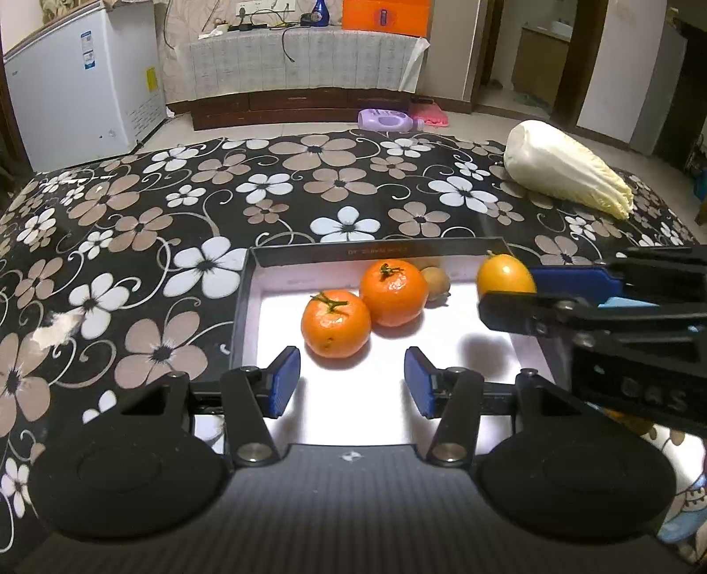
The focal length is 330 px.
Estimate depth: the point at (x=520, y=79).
Approximately 262.1 cm
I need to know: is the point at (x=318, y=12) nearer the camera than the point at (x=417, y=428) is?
No
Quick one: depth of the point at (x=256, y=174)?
Approximately 34.3 cm
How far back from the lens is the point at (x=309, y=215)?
Approximately 29.4 cm
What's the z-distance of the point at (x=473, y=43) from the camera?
Approximately 158.1 cm
